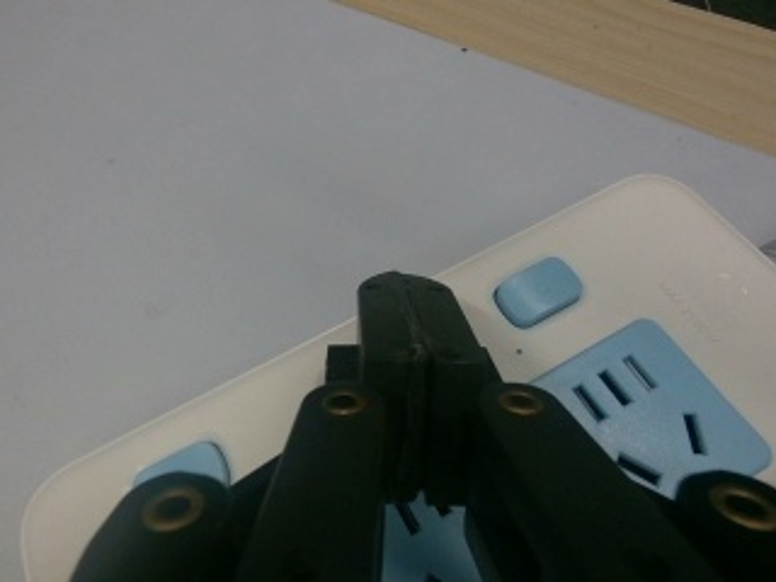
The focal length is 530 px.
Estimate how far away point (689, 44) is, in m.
0.218
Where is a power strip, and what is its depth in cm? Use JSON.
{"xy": [692, 277], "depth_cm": 11.5}
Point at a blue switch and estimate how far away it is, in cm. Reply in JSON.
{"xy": [537, 292], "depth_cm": 11.3}
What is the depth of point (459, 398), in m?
0.075
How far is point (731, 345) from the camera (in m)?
0.108
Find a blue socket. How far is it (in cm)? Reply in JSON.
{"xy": [668, 413], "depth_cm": 10.2}
